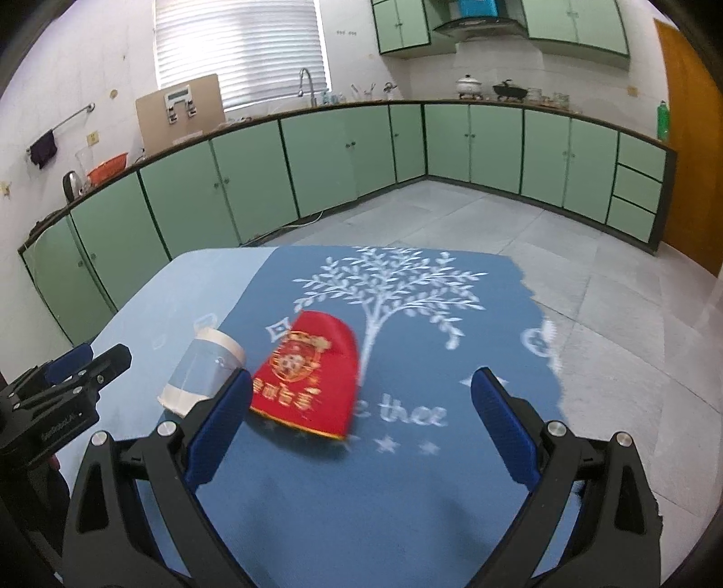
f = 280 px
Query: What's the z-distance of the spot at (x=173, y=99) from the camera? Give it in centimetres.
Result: 100.3 cm
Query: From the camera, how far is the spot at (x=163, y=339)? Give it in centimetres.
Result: 26.4 cm
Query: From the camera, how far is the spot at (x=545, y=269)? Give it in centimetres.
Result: 108.9 cm
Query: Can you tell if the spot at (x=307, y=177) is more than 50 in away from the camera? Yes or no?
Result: Yes
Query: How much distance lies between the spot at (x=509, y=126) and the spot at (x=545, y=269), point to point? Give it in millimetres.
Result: 1187 mm
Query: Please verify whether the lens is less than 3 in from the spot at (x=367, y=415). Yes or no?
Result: No
